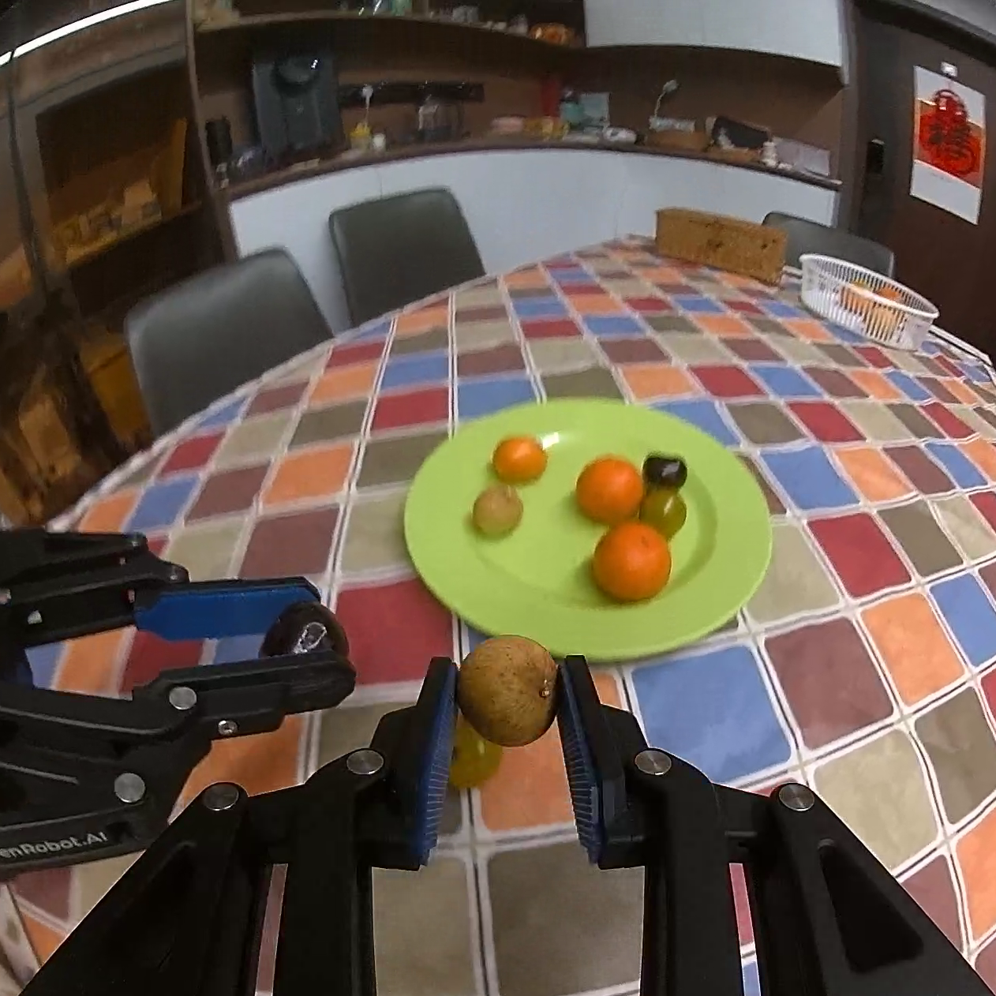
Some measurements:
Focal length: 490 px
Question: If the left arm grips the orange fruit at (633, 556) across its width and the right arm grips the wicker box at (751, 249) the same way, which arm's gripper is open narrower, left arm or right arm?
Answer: Left arm.

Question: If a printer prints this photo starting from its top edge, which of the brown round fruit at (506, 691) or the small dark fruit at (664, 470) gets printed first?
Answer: The small dark fruit.

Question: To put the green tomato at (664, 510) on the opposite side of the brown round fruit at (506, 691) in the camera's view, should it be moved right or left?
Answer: Left.

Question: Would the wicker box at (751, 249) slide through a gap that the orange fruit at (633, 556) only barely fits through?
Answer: No.

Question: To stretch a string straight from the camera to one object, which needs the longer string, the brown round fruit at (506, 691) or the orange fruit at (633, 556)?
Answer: The orange fruit.

